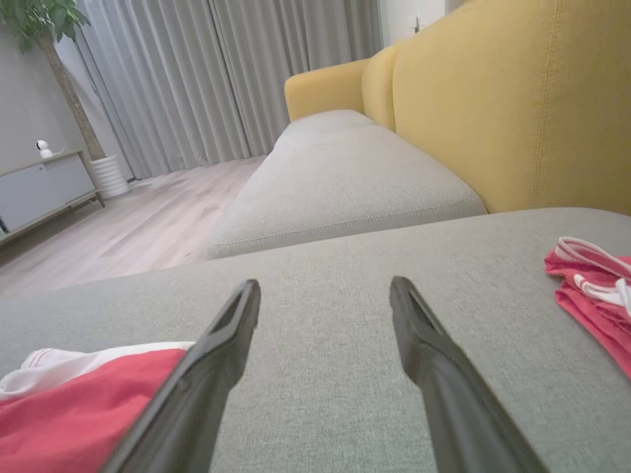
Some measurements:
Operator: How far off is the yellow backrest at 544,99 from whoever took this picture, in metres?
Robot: 0.46 metres
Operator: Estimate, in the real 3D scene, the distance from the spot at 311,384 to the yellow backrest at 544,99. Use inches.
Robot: 20 inches
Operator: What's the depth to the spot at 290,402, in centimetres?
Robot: 20 centimetres
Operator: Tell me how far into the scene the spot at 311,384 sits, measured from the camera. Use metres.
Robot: 0.21 metres
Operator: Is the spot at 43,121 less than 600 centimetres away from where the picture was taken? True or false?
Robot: True
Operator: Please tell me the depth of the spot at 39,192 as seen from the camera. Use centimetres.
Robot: 225 centimetres
